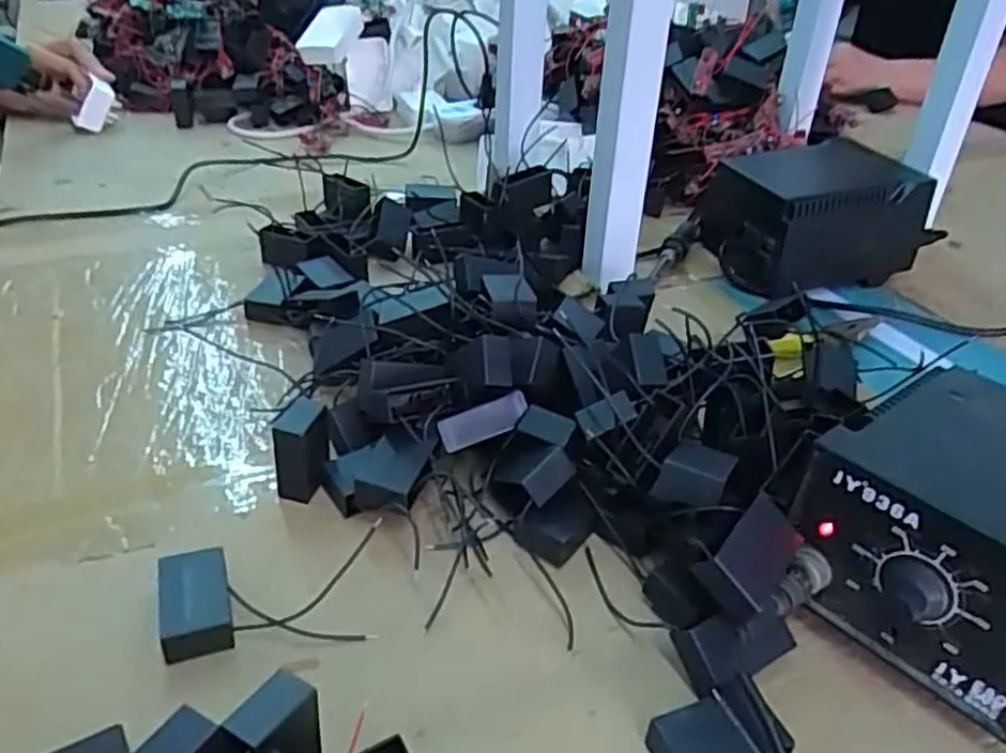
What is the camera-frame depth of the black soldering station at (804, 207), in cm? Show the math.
Opposite edges: (700, 236), (934, 194)
True span parallel to the image plane ≈ 20.6 cm
Span in pixels = sqrt((934 - 700)^2 + (236 - 194)^2) = 238 px
Focal length ≈ 780 px
Distance = focal length * true span / span in pixels = 780 * 20.6 / 238 = 67.5 cm
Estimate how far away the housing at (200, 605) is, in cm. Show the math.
Opposite edges: (195, 550), (195, 658)
True span parallel to the image plane ≈ 4.8 cm
Span in pixels = 658 - 550 = 108 px
Distance = focal length * true span / span in pixels = 780 * 4.8 / 108 = 34.7 cm
